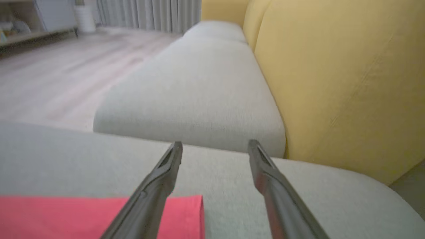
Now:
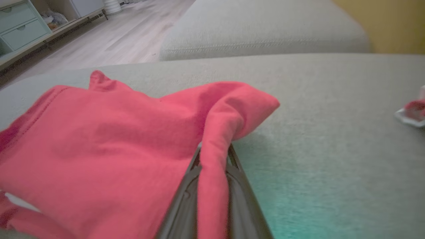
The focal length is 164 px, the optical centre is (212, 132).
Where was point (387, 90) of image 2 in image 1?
[246, 230]
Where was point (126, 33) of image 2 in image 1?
[92, 57]
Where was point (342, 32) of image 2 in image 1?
[261, 125]
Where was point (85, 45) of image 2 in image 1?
[42, 61]
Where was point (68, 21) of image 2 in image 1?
[31, 32]
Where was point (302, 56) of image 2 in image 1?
[205, 163]
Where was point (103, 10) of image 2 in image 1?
[74, 27]
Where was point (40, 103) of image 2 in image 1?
out of view
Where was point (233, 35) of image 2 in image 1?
[168, 112]
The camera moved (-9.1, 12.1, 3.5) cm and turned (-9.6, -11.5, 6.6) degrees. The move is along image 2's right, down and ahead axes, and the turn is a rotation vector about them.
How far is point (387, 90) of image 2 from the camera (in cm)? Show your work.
Match in image 1: (246, 230)
Lens distortion: too large to triangulate
Depth by eye ~ 16.3 cm
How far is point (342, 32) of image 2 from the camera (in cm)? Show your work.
Match in image 1: (261, 125)
Lens distortion: too large to triangulate
Depth by eye ~ 36.3 cm
